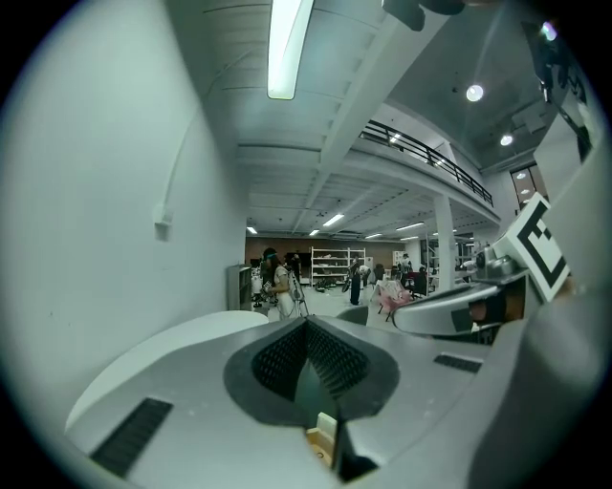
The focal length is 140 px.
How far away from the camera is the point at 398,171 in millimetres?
1874

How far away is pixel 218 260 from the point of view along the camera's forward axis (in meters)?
1.314

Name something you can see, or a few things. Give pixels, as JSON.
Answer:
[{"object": "ceiling light", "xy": [287, 47]}]

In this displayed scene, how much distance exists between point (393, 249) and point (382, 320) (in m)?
3.196

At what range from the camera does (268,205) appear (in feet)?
12.002

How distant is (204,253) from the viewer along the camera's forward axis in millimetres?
1027

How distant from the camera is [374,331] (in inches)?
2.68

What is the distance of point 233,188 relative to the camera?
1646mm

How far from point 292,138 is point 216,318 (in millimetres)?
1944

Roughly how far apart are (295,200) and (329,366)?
353.6 cm

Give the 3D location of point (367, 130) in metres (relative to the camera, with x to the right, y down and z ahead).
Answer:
(1.135, -2.078, 2.067)

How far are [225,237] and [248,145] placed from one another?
3.967ft

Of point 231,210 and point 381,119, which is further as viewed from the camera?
point 381,119

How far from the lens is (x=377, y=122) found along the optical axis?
209.3 centimetres

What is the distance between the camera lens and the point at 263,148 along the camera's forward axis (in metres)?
1.618

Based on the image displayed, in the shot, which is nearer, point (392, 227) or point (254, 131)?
point (254, 131)

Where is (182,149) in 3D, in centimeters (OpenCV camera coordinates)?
(-71.2, -56.4, 59.8)

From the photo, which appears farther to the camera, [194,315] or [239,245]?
[239,245]
